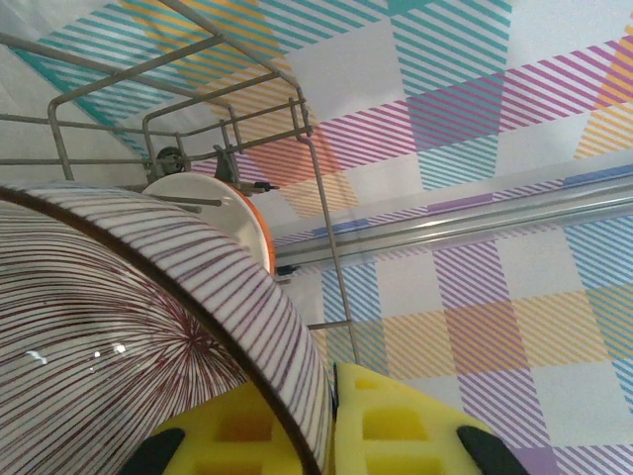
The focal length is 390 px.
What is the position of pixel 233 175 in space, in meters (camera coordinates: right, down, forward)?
(-0.075, -0.060, 0.372)

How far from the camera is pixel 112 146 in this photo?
34.0cm

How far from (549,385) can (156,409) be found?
0.497 meters

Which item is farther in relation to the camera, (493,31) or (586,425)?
(586,425)

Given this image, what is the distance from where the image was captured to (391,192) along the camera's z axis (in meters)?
0.513

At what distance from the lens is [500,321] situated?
513 millimetres

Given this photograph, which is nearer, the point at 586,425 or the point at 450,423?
the point at 450,423

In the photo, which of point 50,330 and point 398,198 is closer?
point 50,330

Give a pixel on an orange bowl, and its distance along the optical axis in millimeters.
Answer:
[235, 222], 256 millimeters

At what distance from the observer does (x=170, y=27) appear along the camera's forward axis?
0.944 ft

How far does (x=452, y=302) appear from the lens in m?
0.544

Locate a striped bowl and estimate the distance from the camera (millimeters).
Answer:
[130, 328], 128 millimeters

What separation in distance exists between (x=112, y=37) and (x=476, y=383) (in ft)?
1.755

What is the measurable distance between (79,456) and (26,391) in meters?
0.024

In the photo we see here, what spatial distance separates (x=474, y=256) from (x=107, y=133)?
1.579 ft

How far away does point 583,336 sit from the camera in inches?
18.71

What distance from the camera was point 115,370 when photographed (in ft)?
0.408

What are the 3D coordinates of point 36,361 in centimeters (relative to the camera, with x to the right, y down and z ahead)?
(-7.9, 3.5, 11.1)

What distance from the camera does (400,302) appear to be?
1.865ft
